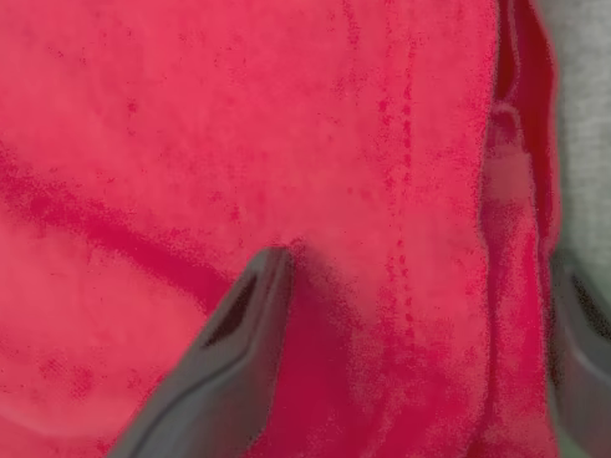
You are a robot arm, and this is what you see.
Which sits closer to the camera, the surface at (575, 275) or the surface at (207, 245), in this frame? the surface at (575, 275)
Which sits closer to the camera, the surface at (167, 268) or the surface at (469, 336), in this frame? the surface at (469, 336)
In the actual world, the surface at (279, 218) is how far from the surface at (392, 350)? 3.1 cm
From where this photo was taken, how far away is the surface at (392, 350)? 10.2 cm
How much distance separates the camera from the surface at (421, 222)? 9.4 cm
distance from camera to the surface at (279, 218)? 11.2 cm
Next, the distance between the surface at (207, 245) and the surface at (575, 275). 6.9 cm
